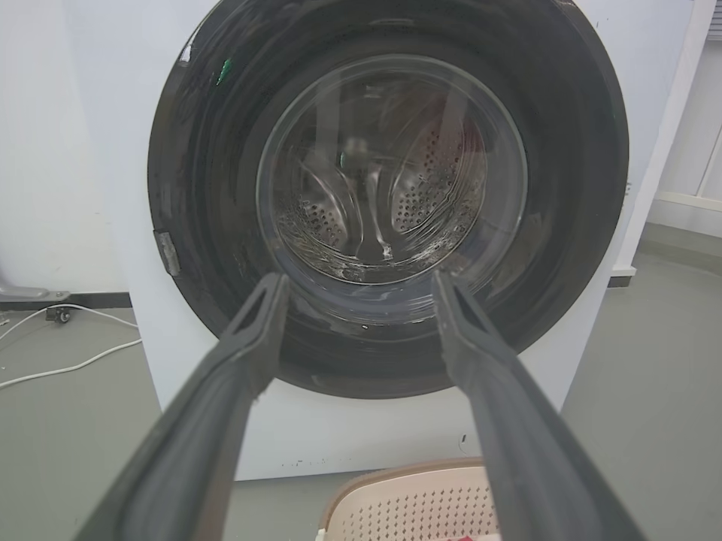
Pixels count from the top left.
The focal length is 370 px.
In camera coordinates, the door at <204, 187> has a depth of 0.360 m.
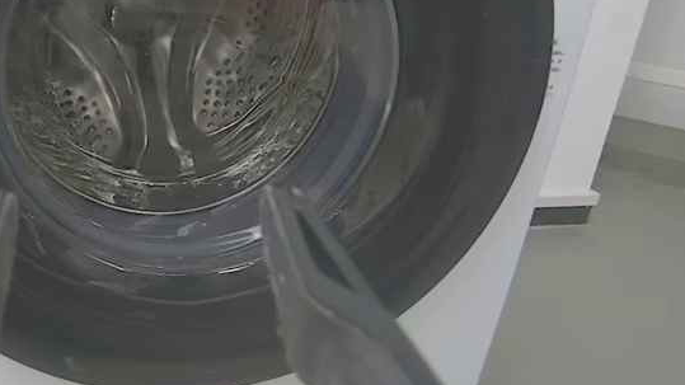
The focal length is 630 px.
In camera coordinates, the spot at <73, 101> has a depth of 0.450 m.
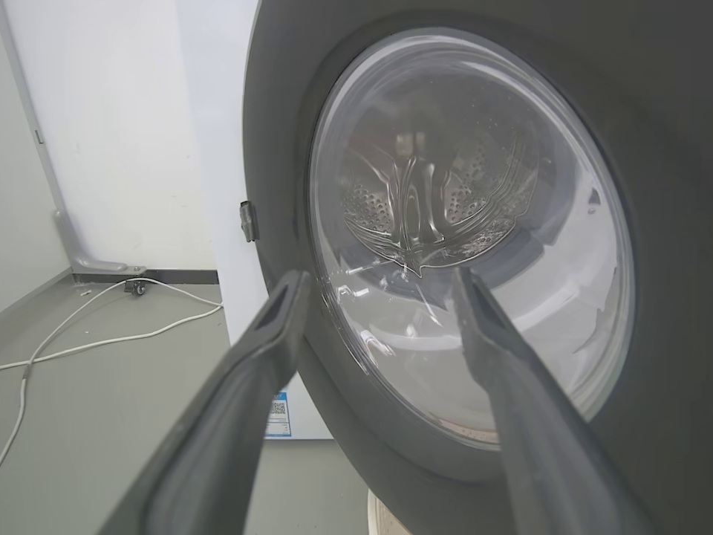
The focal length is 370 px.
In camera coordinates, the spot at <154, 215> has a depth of 1.101 m.
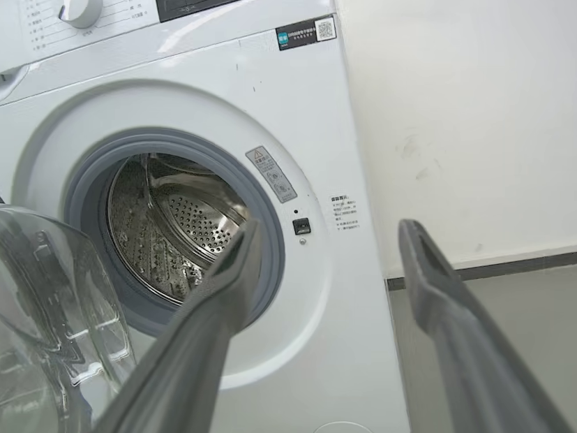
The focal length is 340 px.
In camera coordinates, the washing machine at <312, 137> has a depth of 0.418 m.
